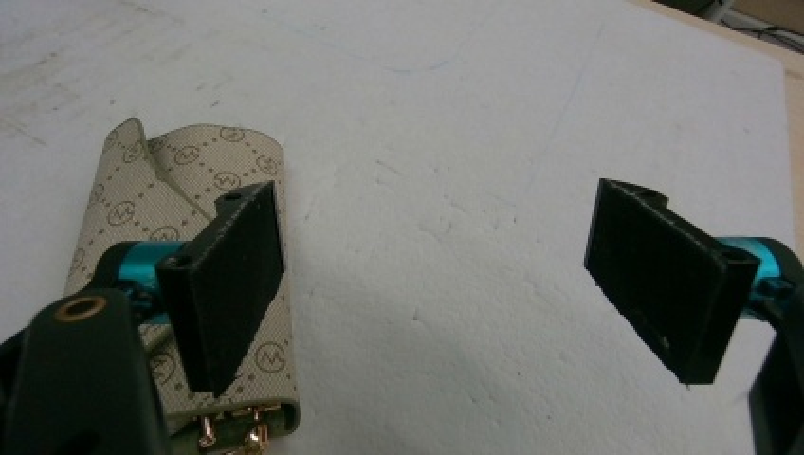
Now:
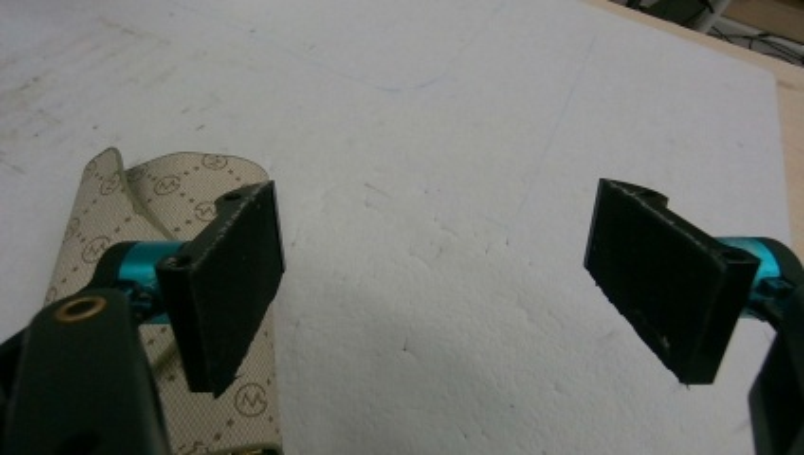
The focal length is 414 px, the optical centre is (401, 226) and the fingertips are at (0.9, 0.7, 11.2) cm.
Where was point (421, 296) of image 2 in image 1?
[431, 269]
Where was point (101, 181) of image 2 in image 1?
[123, 149]
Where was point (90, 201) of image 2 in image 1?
[113, 169]
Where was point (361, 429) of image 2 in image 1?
[373, 391]
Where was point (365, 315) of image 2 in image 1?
[376, 285]
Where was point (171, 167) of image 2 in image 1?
[190, 139]
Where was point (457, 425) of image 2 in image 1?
[466, 390]
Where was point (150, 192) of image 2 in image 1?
[171, 162]
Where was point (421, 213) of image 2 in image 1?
[431, 190]
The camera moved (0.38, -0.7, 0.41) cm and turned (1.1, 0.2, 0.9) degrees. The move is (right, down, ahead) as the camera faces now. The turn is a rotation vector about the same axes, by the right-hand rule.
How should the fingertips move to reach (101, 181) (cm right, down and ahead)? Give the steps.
Same point in image 1: (123, 149)
Lens distortion: small
With the camera's turn undone = (123, 149) rotated by (-1.1, -0.2, -0.9) degrees = (121, 161)
Parallax in x = 121 - 101 = 20 px
Pixels from centre = 121 - 401 = -280 px
Depth = (focal length * move right - pixels from centre * move ahead) / parallax = (414 * 0.38 - (-280) * 0.41) / 20 = (157.32 - (-114.8)) / 20 = 272.12 / 20 = 13.6 cm
Right of the camera = (x - centre x) * depth / focal length = (101 - 401) * 13.6 / 414 = -9.9 cm
Down from the camera = (y - centre y) * depth / focal length = (181 - 226) * 13.6 / 414 = -1.5 cm
Offset = (right, down, depth) - fingertips = (-9.9, -1.5, 13.6) - (0.9, 0.7, 11.2) = (-10.8, -2.2, 2.4) cm
Would the fingertips close on that exact spot? no
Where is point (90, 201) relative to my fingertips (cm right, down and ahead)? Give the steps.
Same point in image 1: (113, 169)
Lens distortion: small
With the camera's turn undone = (113, 169) rotated by (-1.1, -0.2, -0.9) degrees = (111, 181)
Parallax in x = 111 - 90 = 21 px
Pixels from centre = 111 - 401 = -290 px
Depth = (focal length * move right - pixels from centre * move ahead) / parallax = (414 * 0.38 - (-290) * 0.41) / 21 = (157.32 - (-118.9)) / 21 = 276.22 / 21 = 13.2 cm
Right of the camera ~ -10.1 cm
Down from the camera ~ -0.8 cm
Offset = (right, down, depth) - fingertips = (-10.1, -0.8, 13.2) - (0.9, 0.7, 11.2) = (-11.0, -1.5, 2.0) cm
Would the fingertips close on that exact spot? no
